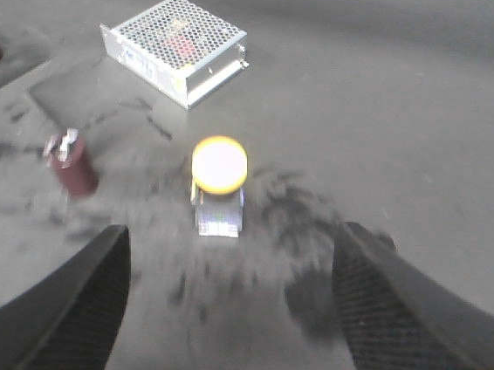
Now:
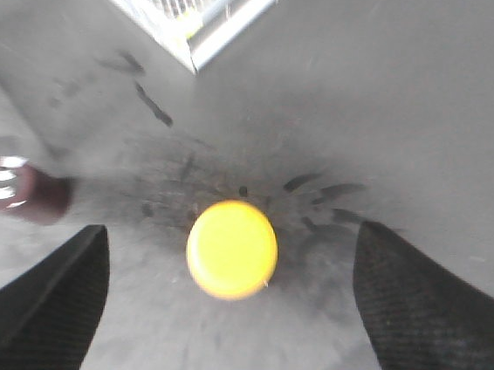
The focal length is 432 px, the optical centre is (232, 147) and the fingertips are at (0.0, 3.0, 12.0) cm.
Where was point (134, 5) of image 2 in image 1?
[148, 63]
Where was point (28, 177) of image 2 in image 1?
[79, 148]
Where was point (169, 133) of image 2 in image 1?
[170, 145]
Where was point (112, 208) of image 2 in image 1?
[128, 190]
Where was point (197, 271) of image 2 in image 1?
[197, 179]
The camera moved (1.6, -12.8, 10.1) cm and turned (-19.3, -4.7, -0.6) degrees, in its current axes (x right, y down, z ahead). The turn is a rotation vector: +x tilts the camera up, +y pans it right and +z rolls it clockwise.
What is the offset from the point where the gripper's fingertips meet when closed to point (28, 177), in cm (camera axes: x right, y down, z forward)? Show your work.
Match in image 1: (79, 148)
Lens distortion: small
Without the rotation = (79, 148) rotated by (19.3, 4.7, 0.6) degrees = (111, -3)
Shift in y = -3 - 177 = -180 px
Pixels from centre = -3 - 147 = -150 px
Depth = (focal length × move down - pixels from centre × move ahead) / shift = (432 × (-12.8) - (-150) × 10.1) / (-180) = (-5529.6 - (-1515)) / (-180) = -4014.6 / (-180) = 22.3 cm
Right of the camera = (x - centre x) × depth / focal length = (28 - 232) × 22.3 / 432 = -10.5 cm
Down from the camera = (y - centre y) × depth / focal length = (177 - 147) × 22.3 / 432 = 1.5 cm
Offset = (right, down, depth) - fingertips = (-10.5, 1.5, 22.3) - (0.0, 3.0, 12.0) = (-10.5, -1.5, 10.3) cm
Would the fingertips close on that exact spot? no
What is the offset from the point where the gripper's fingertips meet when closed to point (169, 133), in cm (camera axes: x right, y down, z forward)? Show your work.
Match in image 1: (170, 145)
Lens distortion: small
Without the rotation = (170, 145) rotated by (19.3, 4.7, 0.6) degrees = (204, -6)
Shift in y = -6 - 133 = -139 px
Pixels from centre = -6 - 147 = -153 px
Depth = (focal length × move down - pixels from centre × move ahead) / shift = (432 × (-12.8) - (-153) × 10.1) / (-139) = (-5529.6 - (-1545.3)) / (-139) = -3984.3 / (-139) = 28.7 cm
Right of the camera = (x - centre x) × depth / focal length = (169 - 232) × 28.7 / 432 = -4.2 cm
Down from the camera = (y - centre y) × depth / focal length = (133 - 147) × 28.7 / 432 = -0.9 cm
Offset = (right, down, depth) - fingertips = (-4.2, -0.9, 28.7) - (0.0, 3.0, 12.0) = (-4.2, -3.9, 16.7) cm
Would the fingertips close on that exact spot? no
